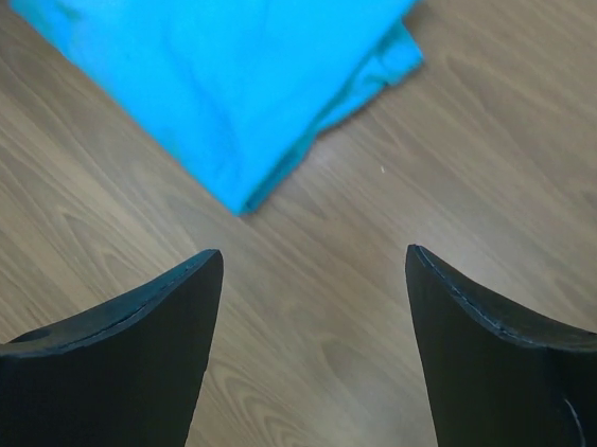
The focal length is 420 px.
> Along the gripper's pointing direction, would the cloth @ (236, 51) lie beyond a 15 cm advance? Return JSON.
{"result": true}
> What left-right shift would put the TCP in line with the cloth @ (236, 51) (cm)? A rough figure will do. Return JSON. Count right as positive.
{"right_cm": -6}
